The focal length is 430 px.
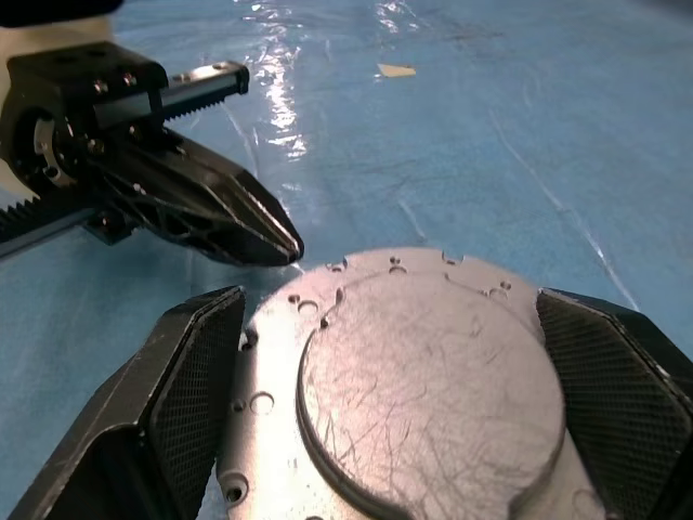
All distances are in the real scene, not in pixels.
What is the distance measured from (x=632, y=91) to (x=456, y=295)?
10.71 inches

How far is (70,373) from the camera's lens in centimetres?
15.4

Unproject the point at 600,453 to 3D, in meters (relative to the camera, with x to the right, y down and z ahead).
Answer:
(0.043, 0.032, 0.071)

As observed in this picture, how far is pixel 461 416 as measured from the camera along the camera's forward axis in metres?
0.07

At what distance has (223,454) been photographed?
0.256 feet

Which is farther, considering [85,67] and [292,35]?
[292,35]

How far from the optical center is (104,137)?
0.13 metres

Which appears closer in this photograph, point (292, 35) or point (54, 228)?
point (54, 228)

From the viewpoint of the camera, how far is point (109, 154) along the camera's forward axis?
12.8 cm

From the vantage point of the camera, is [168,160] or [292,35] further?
[292,35]

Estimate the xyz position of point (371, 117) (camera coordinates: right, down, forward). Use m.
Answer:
(0.019, -0.093, 0.273)

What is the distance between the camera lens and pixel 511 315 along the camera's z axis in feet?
0.30

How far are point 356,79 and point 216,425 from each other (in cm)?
29.6

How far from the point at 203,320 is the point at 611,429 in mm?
73

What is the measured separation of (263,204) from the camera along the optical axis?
123 mm

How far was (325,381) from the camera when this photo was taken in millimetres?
80

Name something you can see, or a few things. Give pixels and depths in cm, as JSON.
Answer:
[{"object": "lid", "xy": [422, 379], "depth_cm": 8.0}]

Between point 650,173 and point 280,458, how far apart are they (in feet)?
0.75
